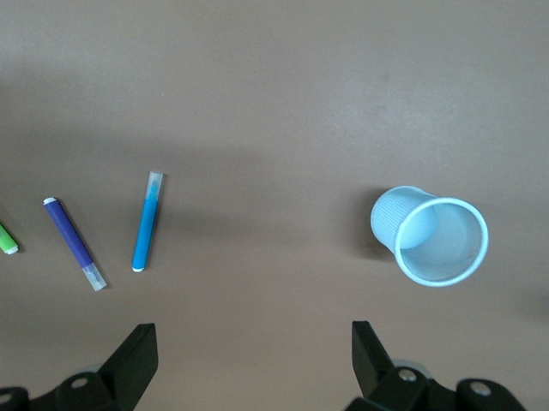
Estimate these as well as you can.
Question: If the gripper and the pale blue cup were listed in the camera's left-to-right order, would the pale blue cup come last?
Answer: Yes.

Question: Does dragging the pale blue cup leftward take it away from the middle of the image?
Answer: No.

